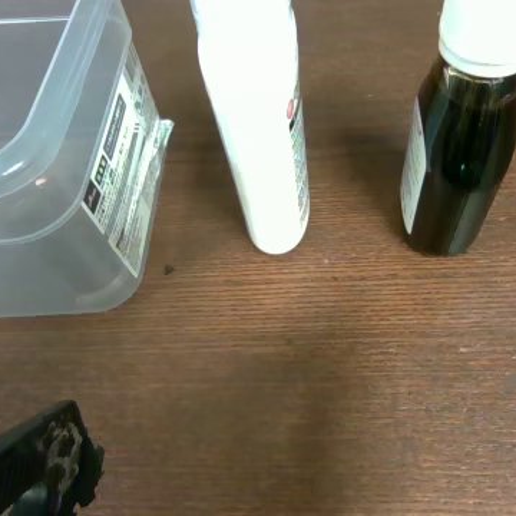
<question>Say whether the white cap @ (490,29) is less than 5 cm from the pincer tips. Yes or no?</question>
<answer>No</answer>
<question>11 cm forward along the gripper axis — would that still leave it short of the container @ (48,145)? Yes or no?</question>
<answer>No</answer>
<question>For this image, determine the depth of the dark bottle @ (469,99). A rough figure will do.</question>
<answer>~14 cm</answer>
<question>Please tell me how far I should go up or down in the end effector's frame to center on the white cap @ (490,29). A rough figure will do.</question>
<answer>8 cm up</answer>
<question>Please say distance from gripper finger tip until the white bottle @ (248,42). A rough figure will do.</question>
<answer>~10 cm</answer>
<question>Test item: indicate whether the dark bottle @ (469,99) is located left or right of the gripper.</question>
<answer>Right</answer>
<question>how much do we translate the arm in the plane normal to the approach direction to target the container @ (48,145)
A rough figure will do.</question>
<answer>7 cm to the left; 5 cm up</answer>
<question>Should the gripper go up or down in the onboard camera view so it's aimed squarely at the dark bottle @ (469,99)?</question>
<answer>Up</answer>
